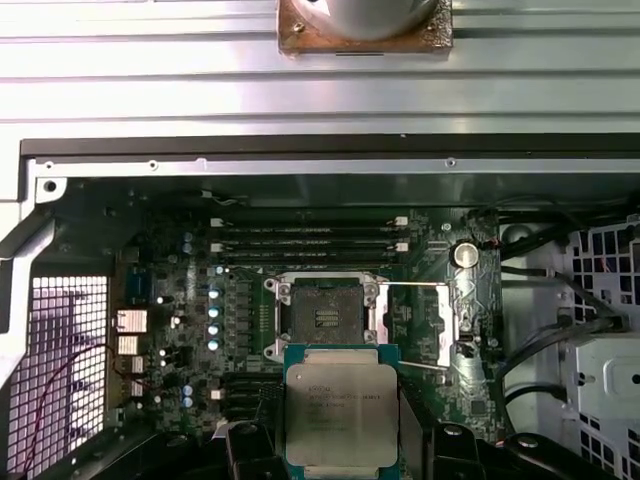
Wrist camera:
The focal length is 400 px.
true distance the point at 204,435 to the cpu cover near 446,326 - 21 centimetres
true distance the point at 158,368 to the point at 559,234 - 35 centimetres
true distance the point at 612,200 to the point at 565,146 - 17 centimetres
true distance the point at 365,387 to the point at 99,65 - 38 centimetres
